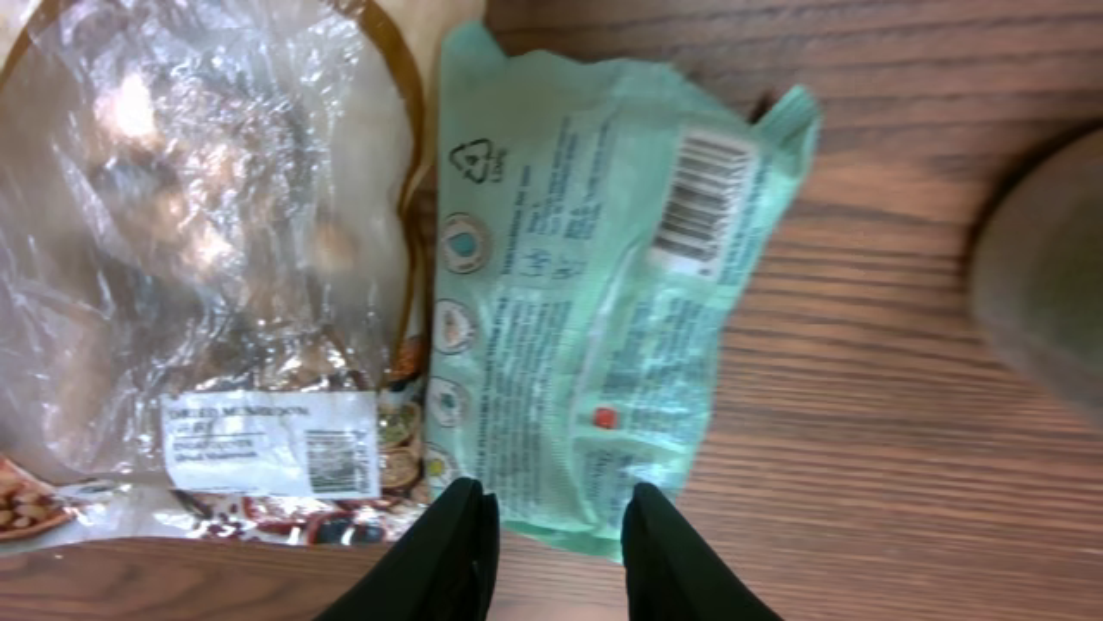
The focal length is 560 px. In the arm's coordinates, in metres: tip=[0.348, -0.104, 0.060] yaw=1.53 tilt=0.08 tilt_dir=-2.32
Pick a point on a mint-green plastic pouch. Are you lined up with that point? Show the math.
Mint-green plastic pouch: at (586, 294)
Where the gripper would land: (558, 404)
Offset right in the picture ≈ 0.005 m
Offset up in the picture ≈ 0.026 m
Picture right, in the arm's axes = (cos(yaw), sin(yaw)) = (cos(1.53), sin(1.53)) = (0.041, 0.999)
Picture up, in the arm's axes = (-sin(yaw), cos(yaw)) = (-0.999, 0.041)
Move = offset right × picture right + offset up × picture up = 0.005 × (0.041, 0.999) + 0.026 × (-0.999, 0.041) = (-0.026, 0.006) m
Target = tip + move = (0.348, -0.104) + (-0.026, 0.006) = (0.322, -0.098) m
Distance to move = √((-0.026)² + 0.006²) = 0.027 m
Lined up (within 0.02 m)? 0.027 ≥ 0.02, so no
